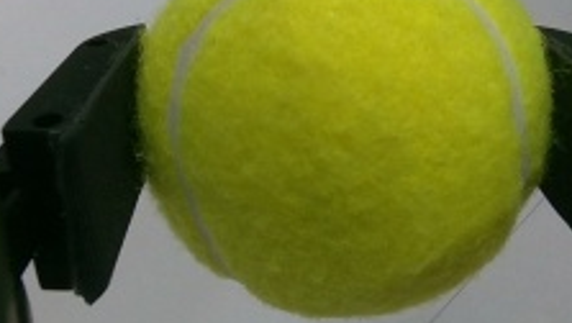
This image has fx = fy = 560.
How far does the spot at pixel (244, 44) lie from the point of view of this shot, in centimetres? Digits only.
7.8
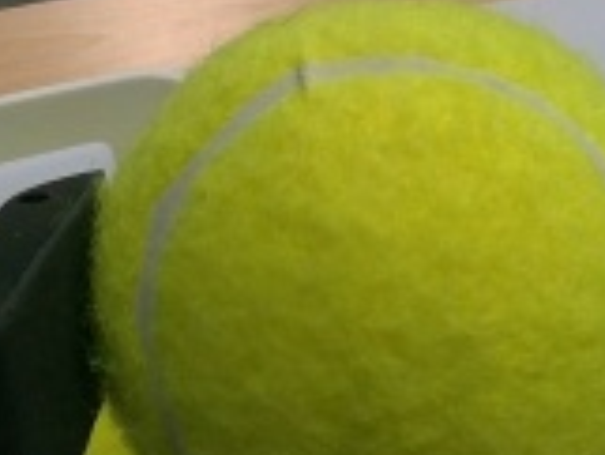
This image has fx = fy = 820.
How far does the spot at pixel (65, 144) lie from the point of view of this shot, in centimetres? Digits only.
25.2
